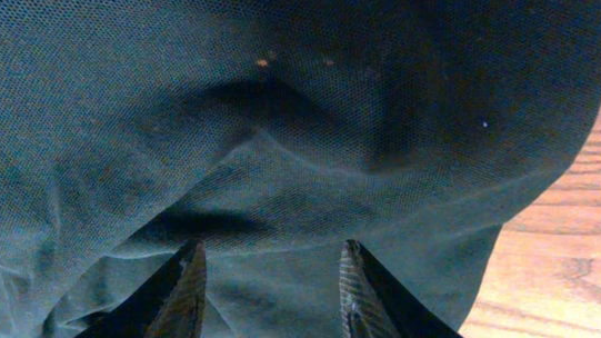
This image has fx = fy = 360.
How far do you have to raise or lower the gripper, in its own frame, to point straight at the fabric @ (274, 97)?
3.4 cm up
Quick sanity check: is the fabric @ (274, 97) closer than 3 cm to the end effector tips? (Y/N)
N
